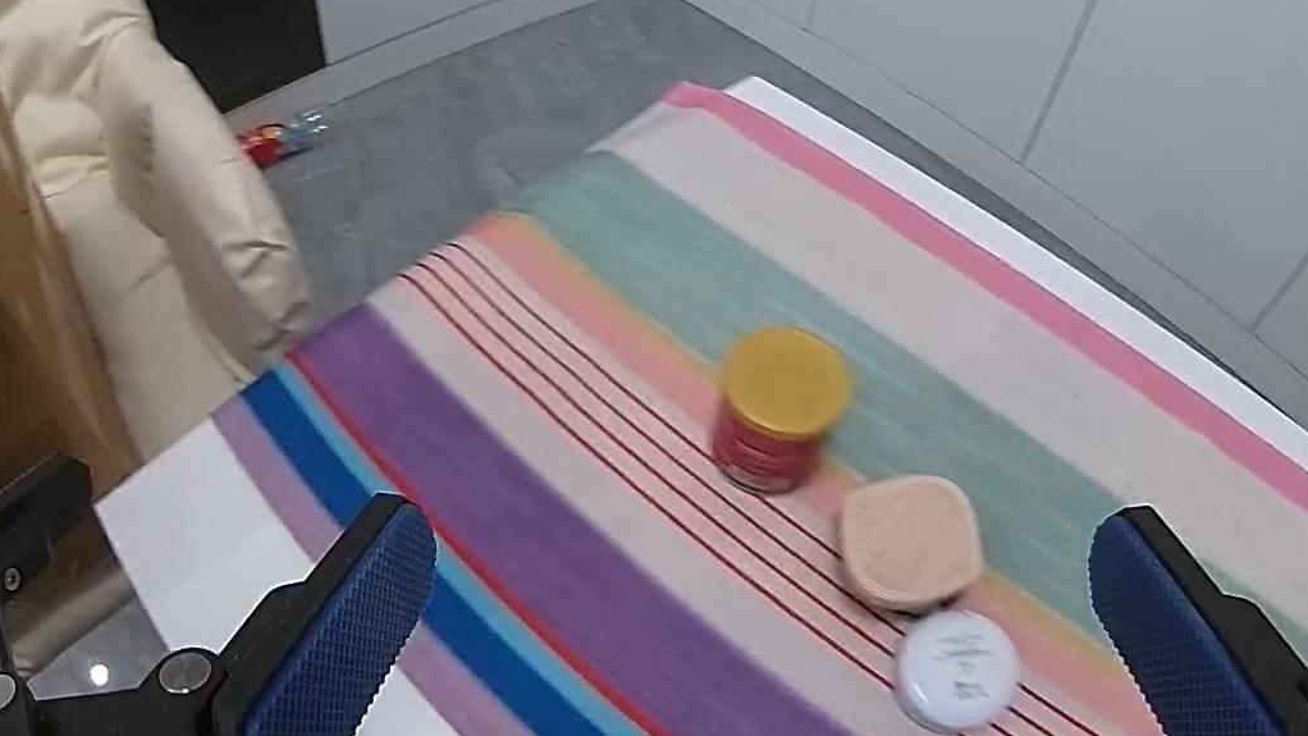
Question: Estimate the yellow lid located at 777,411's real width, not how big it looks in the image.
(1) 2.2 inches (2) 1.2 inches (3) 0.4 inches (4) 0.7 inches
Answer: (1) 2.2 inches

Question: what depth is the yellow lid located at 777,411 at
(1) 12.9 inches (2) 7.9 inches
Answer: (1) 12.9 inches

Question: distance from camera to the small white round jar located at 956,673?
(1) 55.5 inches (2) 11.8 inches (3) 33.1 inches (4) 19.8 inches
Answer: (2) 11.8 inches

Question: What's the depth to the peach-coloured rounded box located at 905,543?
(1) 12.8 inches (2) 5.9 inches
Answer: (1) 12.8 inches

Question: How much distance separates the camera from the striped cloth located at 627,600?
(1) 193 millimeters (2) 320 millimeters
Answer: (2) 320 millimeters

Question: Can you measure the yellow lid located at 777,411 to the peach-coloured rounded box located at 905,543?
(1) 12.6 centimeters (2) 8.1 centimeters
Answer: (2) 8.1 centimeters

